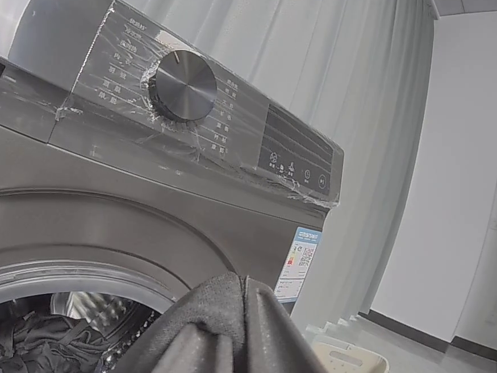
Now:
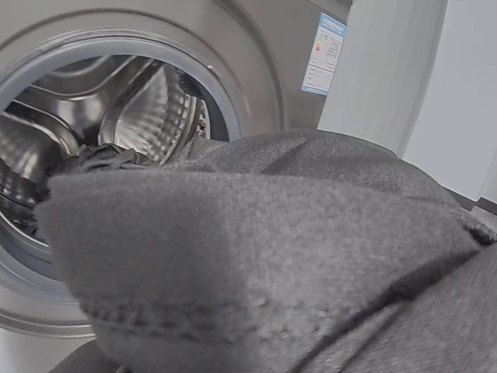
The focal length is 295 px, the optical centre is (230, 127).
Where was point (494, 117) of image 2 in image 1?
[466, 258]
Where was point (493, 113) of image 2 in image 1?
[465, 254]
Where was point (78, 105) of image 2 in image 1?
hidden
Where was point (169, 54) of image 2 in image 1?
[129, 290]
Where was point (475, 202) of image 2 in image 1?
[449, 343]
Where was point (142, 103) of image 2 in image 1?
hidden
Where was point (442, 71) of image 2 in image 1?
[413, 215]
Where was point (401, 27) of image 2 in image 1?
[374, 175]
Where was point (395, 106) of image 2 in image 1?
[366, 252]
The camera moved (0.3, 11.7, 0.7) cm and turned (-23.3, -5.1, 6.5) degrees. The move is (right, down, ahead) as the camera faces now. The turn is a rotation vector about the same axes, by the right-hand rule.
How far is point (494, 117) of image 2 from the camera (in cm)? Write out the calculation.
Same point in image 1: (466, 258)
Lens distortion: too large to triangulate
Estimated depth ≈ 174.9 cm
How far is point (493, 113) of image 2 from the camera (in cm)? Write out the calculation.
Same point in image 1: (465, 254)
Lens distortion: too large to triangulate
Estimated depth ≈ 175.6 cm
